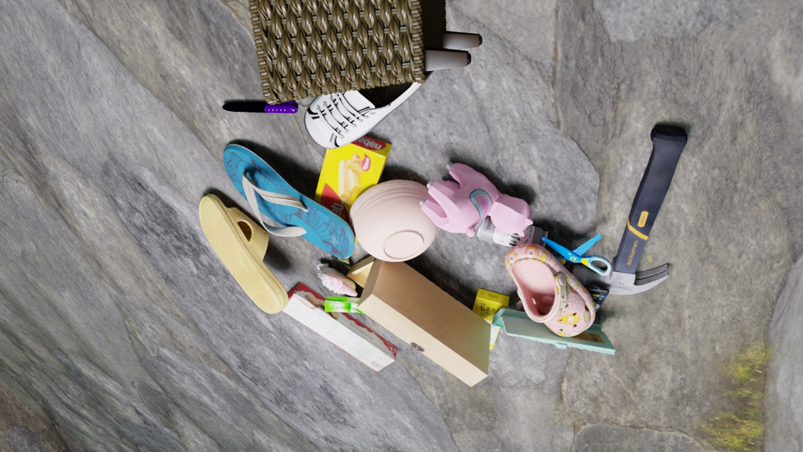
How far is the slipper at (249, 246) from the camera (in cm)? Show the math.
Edges: (203, 196), (286, 306)
Physical size parallel to the image plane ≈ 26.9 cm
Size in the image = √((286 - 203)² + (306 - 196)²) = 138 px
Focal length ≈ 580 px
Distance = focal length · physical size / size in the image = 580 · 26.9 / 138 = 113.1 cm
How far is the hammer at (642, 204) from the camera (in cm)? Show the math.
Edges: (681, 127), (590, 285)
Physical size parallel to the image plane ≈ 27.0 cm
Size in the image = √((681 - 590)² + (285 - 127)²) = 182 px
Distance = focal length · physical size / size in the image = 580 · 27.0 / 182 = 86.0 cm
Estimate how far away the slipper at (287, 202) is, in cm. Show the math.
Edges: (223, 160), (350, 256)
Physical size parallel to the image plane ≈ 26.8 cm
Size in the image = √((350 - 223)² + (256 - 160)²) = 159 px
Distance = focal length · physical size / size in the image = 580 · 26.8 / 159 = 97.8 cm
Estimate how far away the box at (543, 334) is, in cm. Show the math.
Edges: (491, 323), (612, 345)
Physical size parallel to the image plane ≈ 21.5 cm
Size in the image = √((612 - 491)² + (345 - 323)²) = 123 px
Distance = focal length · physical size / size in the image = 580 · 21.5 / 123 = 101.4 cm
